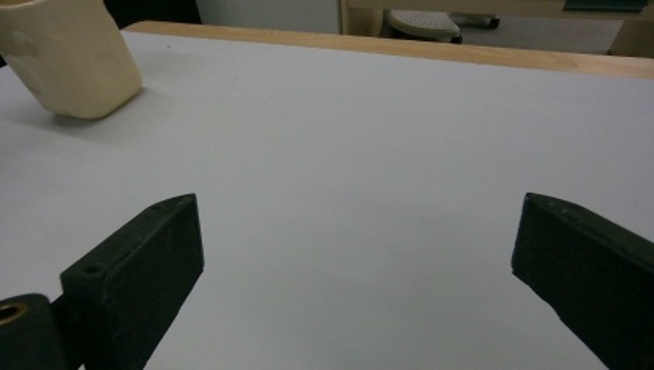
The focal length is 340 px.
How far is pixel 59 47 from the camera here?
0.28 meters

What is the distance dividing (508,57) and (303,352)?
0.40m

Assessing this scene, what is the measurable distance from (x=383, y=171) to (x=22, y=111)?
40.0 centimetres

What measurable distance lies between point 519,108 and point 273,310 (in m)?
0.27

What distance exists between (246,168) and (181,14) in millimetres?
1399

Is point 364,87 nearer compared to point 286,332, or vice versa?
point 286,332

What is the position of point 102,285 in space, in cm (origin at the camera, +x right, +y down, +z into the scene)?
(-3.9, 1.7, 5.7)

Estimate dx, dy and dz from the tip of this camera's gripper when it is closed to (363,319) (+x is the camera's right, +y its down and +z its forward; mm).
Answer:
(10, 61, 60)

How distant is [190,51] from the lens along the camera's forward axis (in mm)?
446

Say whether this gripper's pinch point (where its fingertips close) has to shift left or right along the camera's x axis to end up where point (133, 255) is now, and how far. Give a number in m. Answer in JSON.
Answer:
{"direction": "left", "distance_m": 0.047}

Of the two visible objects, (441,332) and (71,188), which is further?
(71,188)

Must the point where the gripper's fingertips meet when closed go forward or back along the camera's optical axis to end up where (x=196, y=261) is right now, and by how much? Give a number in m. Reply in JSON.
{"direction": "back", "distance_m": 0.022}

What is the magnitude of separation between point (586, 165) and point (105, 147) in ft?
1.29

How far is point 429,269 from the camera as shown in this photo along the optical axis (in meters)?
0.19

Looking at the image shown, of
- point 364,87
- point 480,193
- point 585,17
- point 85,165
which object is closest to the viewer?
point 480,193

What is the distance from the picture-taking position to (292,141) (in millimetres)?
286

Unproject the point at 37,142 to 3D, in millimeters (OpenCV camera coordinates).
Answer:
(-276, -41, 318)

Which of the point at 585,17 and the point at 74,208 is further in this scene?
the point at 585,17

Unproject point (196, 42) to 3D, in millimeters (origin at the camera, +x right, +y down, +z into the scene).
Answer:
(-182, -202, 469)

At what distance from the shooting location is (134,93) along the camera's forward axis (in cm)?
35.9

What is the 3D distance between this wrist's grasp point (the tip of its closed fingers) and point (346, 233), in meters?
0.10

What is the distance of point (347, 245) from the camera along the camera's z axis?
8.09 inches

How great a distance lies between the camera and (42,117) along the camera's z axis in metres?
0.35

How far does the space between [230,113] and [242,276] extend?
0.18 m

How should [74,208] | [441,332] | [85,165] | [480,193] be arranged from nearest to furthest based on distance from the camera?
[441,332] → [480,193] → [74,208] → [85,165]

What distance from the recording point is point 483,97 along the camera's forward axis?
12.19 inches

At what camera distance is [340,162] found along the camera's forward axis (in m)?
0.26
